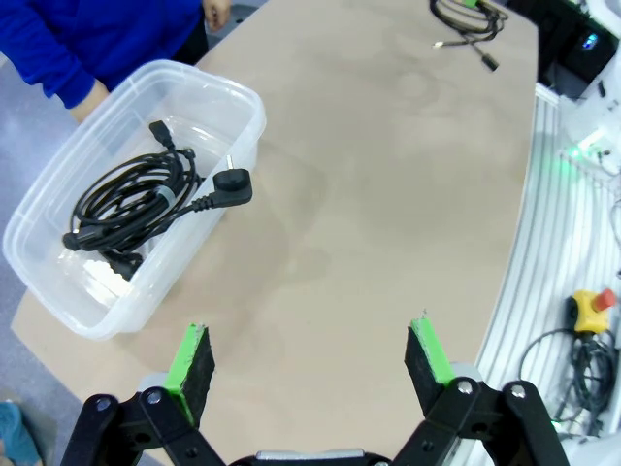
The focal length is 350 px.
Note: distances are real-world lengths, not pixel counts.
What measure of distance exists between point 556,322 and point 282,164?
0.594 m

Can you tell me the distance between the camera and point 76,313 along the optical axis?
309 mm

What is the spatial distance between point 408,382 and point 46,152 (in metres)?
2.030

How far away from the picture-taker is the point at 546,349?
54.2 cm

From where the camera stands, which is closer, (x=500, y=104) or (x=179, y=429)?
(x=179, y=429)

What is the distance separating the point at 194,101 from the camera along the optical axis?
1.448 ft

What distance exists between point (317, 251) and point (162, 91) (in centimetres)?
31.5

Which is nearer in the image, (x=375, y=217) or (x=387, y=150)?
(x=375, y=217)

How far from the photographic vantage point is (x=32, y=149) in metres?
1.517

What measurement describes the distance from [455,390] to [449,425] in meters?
0.016

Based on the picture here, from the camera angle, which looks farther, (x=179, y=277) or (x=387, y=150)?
(x=387, y=150)

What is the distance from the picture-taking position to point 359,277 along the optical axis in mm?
430

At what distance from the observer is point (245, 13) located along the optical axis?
130.9cm

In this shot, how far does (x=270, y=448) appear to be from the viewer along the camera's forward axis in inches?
13.90

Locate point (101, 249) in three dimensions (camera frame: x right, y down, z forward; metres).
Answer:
(-0.210, 0.010, 0.312)

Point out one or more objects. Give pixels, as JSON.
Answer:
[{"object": "clear bin", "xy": [57, 282]}]

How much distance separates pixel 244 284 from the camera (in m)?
0.421

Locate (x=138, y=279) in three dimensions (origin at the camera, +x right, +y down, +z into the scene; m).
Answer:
(-0.161, 0.038, 0.304)
